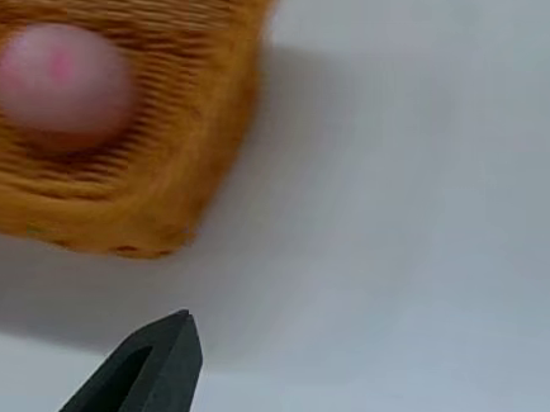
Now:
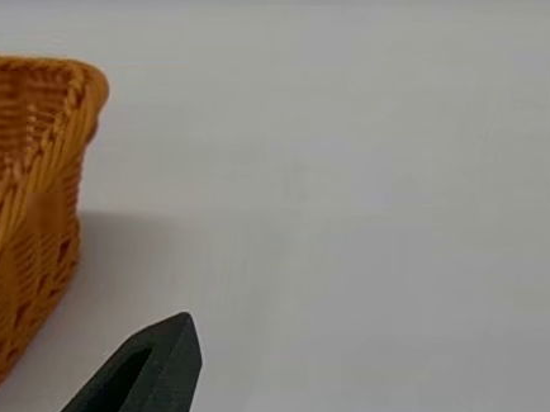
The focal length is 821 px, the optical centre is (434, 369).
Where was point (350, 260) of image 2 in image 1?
[516, 130]
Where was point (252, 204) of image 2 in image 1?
[423, 51]
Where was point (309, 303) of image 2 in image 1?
[474, 177]
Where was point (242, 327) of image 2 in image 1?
[409, 197]
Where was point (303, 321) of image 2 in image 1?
[467, 196]
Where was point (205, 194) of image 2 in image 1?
[377, 33]
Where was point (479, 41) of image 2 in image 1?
out of view
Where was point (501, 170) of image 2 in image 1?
out of view
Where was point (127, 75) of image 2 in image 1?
out of view
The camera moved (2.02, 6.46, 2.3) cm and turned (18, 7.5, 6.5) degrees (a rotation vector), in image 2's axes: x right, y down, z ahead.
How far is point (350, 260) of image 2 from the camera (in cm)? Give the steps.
In image 1: (516, 130)
Lens distortion: small
With the camera's turn undone = (516, 130) rotated by (-18, -7.5, -6.5) degrees = (394, 393)
Shift in y = 393 - 260 = 133 px
Pixels from centre = 393 - 369 = 24 px
Depth = (focal length * move down - pixels from centre * move ahead) / shift = (821 * 6.46 - 24 * 2.3) / 133 = (5303.66 - 55.2) / 133 = 5248.46 / 133 = 39.5 cm
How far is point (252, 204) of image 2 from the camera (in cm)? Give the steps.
In image 1: (423, 51)
Lens distortion: small
With the camera's turn undone = (423, 51) rotated by (-18, -7.5, -6.5) degrees = (298, 330)
Shift in y = 330 - 204 = 126 px
Pixels from centre = 330 - 369 = -39 px
Depth = (focal length * move down - pixels from centre * move ahead) / shift = (821 * 6.46 - (-39) * 2.3) / 126 = (5303.66 - (-89.7)) / 126 = 5393.36 / 126 = 42.8 cm
